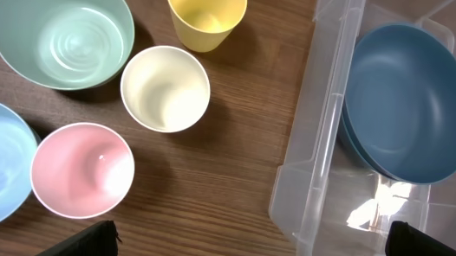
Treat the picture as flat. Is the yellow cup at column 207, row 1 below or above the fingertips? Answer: Above.
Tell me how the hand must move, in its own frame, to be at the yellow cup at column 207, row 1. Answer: 5.4 cm to the left, 7.0 cm up, 29.1 cm forward.
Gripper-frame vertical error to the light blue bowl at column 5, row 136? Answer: 5.3 cm down.
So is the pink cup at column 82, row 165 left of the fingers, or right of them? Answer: Left.
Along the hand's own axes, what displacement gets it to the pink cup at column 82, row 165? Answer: 18.0 cm to the left, 8.5 cm down, 17.8 cm forward.
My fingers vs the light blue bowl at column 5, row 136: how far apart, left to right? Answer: 25.3 cm to the left.
